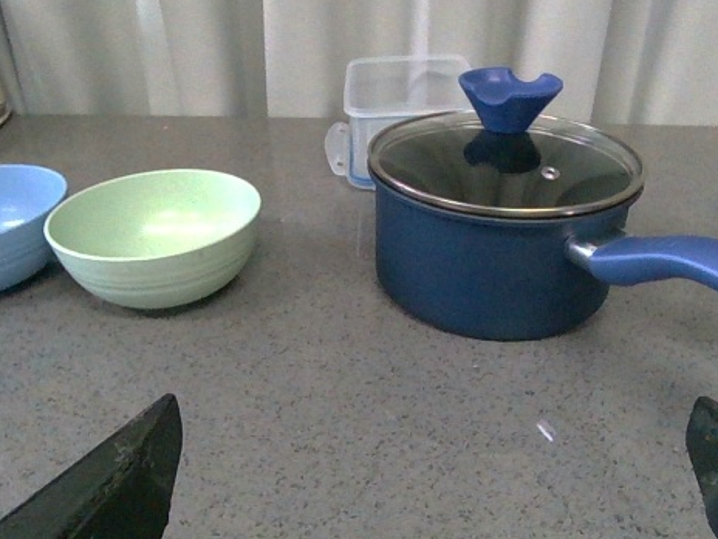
### Looking at the green bowl, how wide is it?
a: 0.11 metres b: 0.18 metres
a: 0.11 metres

